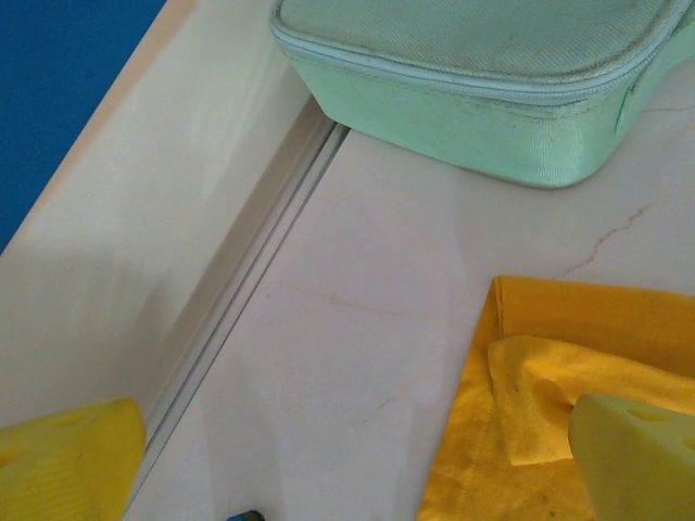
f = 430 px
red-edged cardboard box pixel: not in the image
the pale green lidded box @ (489, 87) camera range: 19.7 cm
camera-to-spot at pixel (631, 40) distance: 17.5 cm
pixel of the metal rail: (250, 282)
distance the spot at pixel (669, 194) to the spot at pixel (348, 331): 20.1 cm
